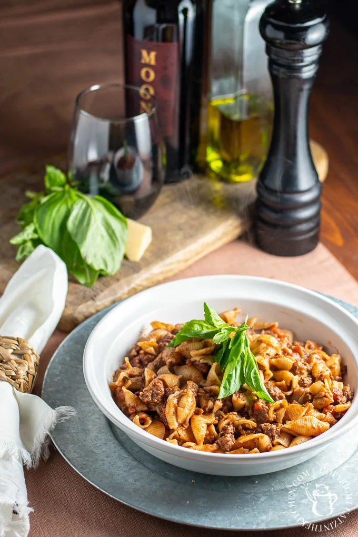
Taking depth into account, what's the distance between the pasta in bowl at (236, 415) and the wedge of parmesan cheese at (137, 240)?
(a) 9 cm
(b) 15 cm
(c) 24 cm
c
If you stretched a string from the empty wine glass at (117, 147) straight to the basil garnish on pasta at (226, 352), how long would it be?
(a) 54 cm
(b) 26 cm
b
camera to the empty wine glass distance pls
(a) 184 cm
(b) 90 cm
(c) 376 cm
b
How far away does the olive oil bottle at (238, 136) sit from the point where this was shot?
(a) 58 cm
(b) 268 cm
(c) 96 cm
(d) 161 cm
c
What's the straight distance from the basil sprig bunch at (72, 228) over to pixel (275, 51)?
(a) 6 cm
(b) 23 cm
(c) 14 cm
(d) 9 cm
b
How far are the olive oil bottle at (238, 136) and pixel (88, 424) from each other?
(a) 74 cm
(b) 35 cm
b
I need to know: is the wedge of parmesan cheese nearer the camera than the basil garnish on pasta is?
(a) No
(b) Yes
a
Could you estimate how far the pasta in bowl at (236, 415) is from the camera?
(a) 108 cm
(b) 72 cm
b
